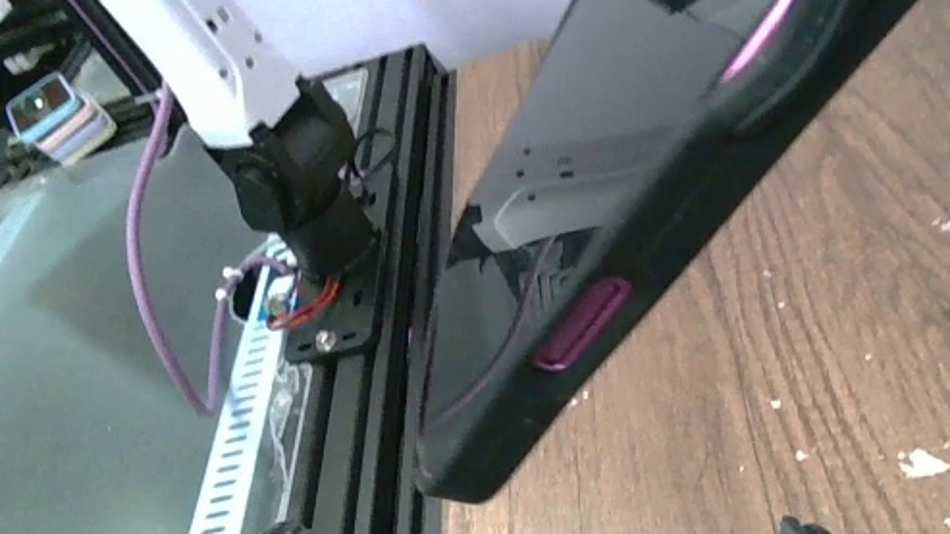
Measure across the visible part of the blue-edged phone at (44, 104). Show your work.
True span ≈ 8.1 cm
Edges: (14, 130), (69, 85)
Span in the image = √((69 - 14)² + (130 - 85)²) = 71 px
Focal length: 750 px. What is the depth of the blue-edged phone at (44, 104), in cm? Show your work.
Distance = focal length · true span / span in the image = 750 · 8.1 / 71 = 85.6 cm
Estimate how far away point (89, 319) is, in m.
0.656
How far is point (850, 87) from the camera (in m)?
0.553
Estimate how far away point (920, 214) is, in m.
0.462
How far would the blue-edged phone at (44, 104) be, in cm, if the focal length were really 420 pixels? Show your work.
Distance = focal length · true span / span in the image = 420 · 8.1 / 71 = 47.9 cm
